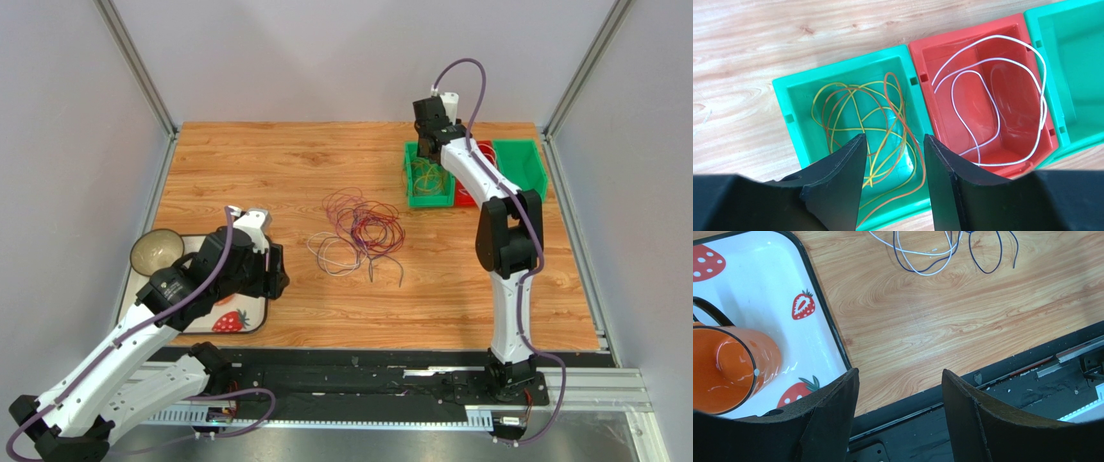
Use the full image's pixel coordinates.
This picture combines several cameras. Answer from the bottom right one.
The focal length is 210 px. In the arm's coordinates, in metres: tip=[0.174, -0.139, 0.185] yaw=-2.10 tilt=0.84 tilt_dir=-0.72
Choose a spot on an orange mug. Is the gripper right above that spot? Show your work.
Orange mug: pixel (727, 366)
Going straight down, the gripper lands at: (877, 354)
Error right in the picture ≈ -0.198 m
Error up in the picture ≈ -0.014 m
Picture right, in the arm's axes = (cos(yaw), sin(yaw)) = (cos(-2.10), sin(-2.10)) = (-0.505, -0.863)
Picture up, in the arm's axes = (-sin(yaw), cos(yaw)) = (0.863, -0.505)
Move = error right * picture right + error up * picture up = -0.198 * (-0.505, -0.863) + (-0.014) * (0.863, -0.505) = (0.088, 0.178) m
Target = tip + move = (0.174, -0.139) + (0.088, 0.178) = (0.262, 0.039) m
Distance to move = sqrt(0.088^2 + 0.178^2) = 0.199 m
Lined up (within 0.02 m)? 0.199 >= 0.02, so no
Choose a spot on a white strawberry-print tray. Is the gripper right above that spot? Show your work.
White strawberry-print tray: pixel (765, 284)
Going straight down, the gripper lands at: (877, 354)
Error right in the picture ≈ -0.152 m
Error up in the picture ≈ 0.097 m
Picture right, in the arm's axes = (cos(yaw), sin(yaw)) = (cos(-2.10), sin(-2.10)) = (-0.505, -0.863)
Picture up, in the arm's axes = (-sin(yaw), cos(yaw)) = (0.863, -0.505)
Move = error right * picture right + error up * picture up = -0.152 * (-0.505, -0.863) + 0.097 * (0.863, -0.505) = (0.160, 0.082) m
Target = tip + move = (0.174, -0.139) + (0.160, 0.082) = (0.334, -0.057) m
Distance to move = sqrt(0.160^2 + 0.082^2) = 0.180 m
Lined up (within 0.02 m)? 0.180 >= 0.02, so no
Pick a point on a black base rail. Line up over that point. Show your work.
Black base rail: pixel (1031, 389)
Going straight down, the gripper lands at: (877, 354)
Error right in the picture ≈ 0.289 m
Error up in the picture ≈ -0.068 m
Picture right, in the arm's axes = (cos(yaw), sin(yaw)) = (cos(-2.10), sin(-2.10)) = (-0.505, -0.863)
Picture up, in the arm's axes = (-sin(yaw), cos(yaw)) = (0.863, -0.505)
Move = error right * picture right + error up * picture up = 0.289 * (-0.505, -0.863) + (-0.068) * (0.863, -0.505) = (-0.205, -0.215) m
Target = tip + move = (0.174, -0.139) + (-0.205, -0.215) = (-0.031, -0.354) m
Distance to move = sqrt((-0.205)^2 + (-0.215)^2) = 0.297 m
Lined up before moving (within 0.02 m)? 0.297 >= 0.02, so no
